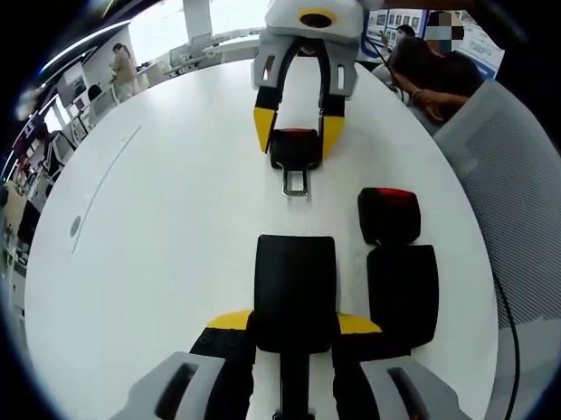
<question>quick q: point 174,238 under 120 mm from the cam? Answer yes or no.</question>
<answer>no</answer>
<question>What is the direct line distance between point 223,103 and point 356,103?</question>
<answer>approx. 239 mm</answer>
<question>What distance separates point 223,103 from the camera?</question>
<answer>approx. 303 mm</answer>
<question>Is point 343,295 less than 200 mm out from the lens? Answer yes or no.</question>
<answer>yes</answer>
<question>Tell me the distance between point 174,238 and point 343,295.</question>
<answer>approx. 158 mm</answer>
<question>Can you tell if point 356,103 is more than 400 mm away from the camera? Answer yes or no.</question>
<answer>no</answer>
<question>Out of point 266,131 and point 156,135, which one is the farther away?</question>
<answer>point 156,135</answer>
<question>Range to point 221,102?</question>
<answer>approx. 306 mm</answer>
